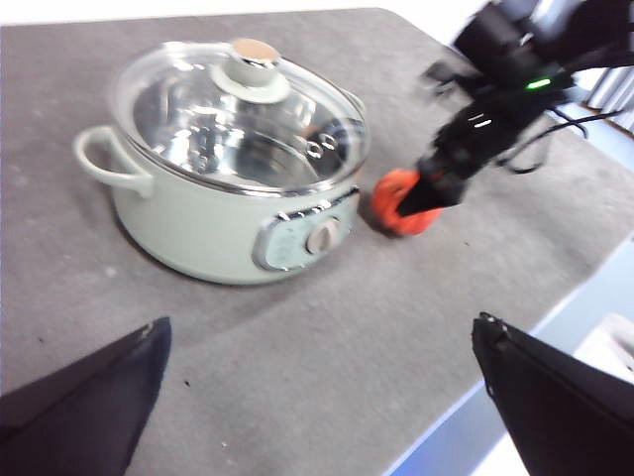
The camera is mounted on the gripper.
How far to the side of the end effector does the pot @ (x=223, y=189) lie in centimeters? Tell me briefly.

Probably 7.7 centimeters to the left.

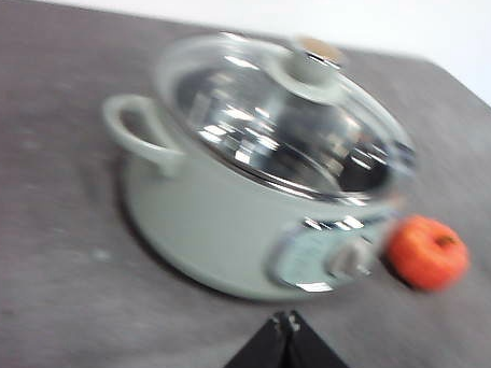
How far to the side of the end effector does the pot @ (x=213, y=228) lie in centimeters? Tell me briefly.

Probably 5.3 centimeters to the left.

